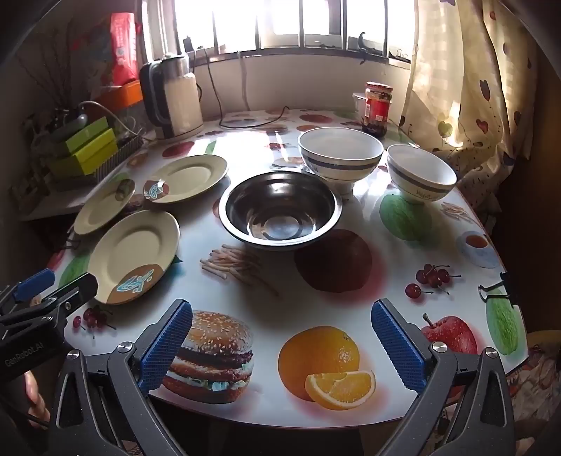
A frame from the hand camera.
From where the camera is, is the steel bowl near (281,209) the more distant one compared to the red-labelled jar near (377,107)? (Y/N) -> N
How do the electric kettle near (175,98) and the surface at (398,367) compare, which is closer to the camera? -> the surface at (398,367)
What's the depth of the surface at (344,292) in this frame (cm)? -> 19.0 centimeters
How far off is the surface at (215,316) from whoever took this picture (cm)? -> 17.9 centimeters
Is the surface at (256,299) nearer to the camera than the surface at (162,359), or the other way round? -> the surface at (162,359)
The surface at (153,332) vs the surface at (423,118): is the first one nearer the camera? (Y/N) -> Y
Roughly how far is the red-labelled jar near (377,107) from the electric kettle near (175,98) in the actual scene (cm)? -> 48.9 centimeters
How far apart are the steel bowl near (281,209) and the surface at (162,359) in real space, point to point (cm)? -> 21.8 centimeters
